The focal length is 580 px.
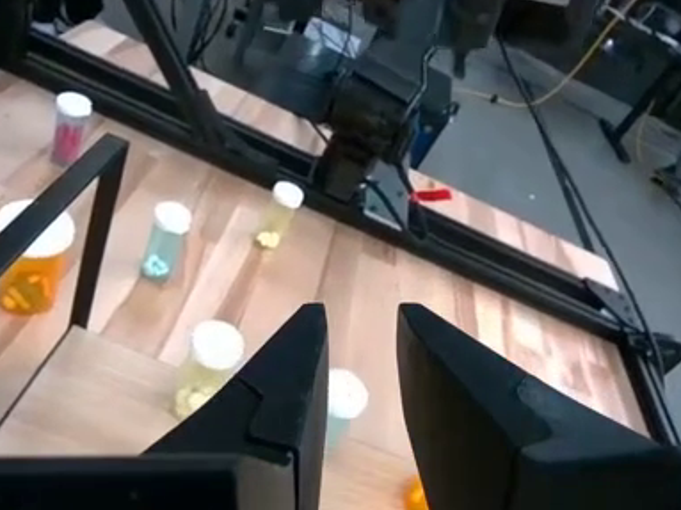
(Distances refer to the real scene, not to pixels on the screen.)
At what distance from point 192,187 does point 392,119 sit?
7.80 inches

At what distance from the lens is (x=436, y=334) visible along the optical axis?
0.299 feet

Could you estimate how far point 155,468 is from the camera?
0.034 meters

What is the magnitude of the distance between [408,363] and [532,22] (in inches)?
9.01

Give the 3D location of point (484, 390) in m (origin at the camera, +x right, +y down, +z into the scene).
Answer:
(0.018, 0.017, 0.073)

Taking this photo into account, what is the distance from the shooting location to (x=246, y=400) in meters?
0.069

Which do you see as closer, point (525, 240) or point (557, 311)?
point (557, 311)

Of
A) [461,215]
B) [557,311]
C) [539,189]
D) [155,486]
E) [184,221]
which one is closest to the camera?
[155,486]

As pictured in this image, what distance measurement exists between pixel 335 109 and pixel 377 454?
1.056 ft

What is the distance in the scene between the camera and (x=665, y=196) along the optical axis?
3805 millimetres

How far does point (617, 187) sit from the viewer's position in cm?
355.9

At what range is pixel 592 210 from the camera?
3.127 m

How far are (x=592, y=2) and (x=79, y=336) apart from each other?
12.34 inches

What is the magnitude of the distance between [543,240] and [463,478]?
0.725 m

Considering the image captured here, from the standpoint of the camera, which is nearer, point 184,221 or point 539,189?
point 184,221

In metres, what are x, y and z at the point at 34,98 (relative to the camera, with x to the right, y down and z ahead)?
(-0.295, -0.151, 0.543)

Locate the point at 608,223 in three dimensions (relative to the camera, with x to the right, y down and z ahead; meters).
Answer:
(1.407, -0.170, 3.095)

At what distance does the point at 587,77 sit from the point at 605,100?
26.5 centimetres

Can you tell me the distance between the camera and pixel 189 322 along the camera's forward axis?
0.430m

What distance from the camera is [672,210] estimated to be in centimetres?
366.8

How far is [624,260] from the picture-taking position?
282.3 centimetres

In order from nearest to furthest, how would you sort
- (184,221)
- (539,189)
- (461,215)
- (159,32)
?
(184,221)
(159,32)
(461,215)
(539,189)

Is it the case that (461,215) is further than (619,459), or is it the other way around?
(461,215)
